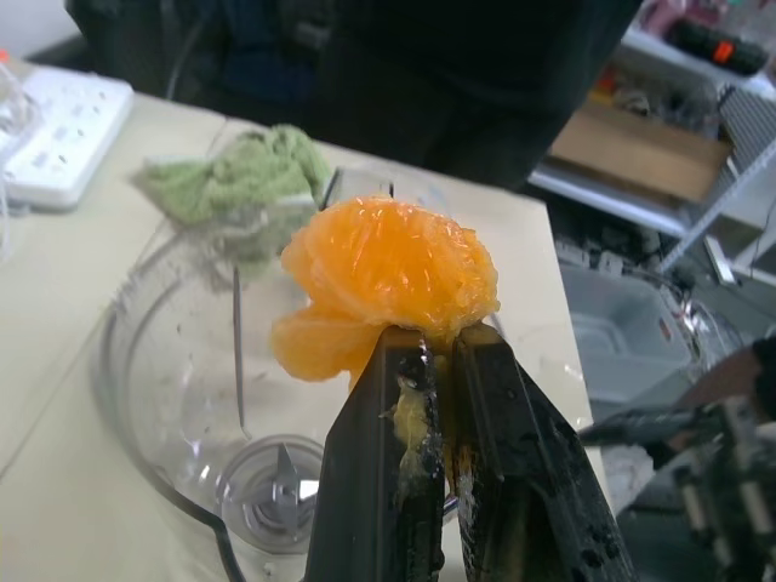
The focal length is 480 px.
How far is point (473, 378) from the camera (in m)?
0.07
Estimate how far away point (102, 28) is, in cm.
84.8
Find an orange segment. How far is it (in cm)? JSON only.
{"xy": [386, 285], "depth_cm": 8.9}
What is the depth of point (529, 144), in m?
0.65
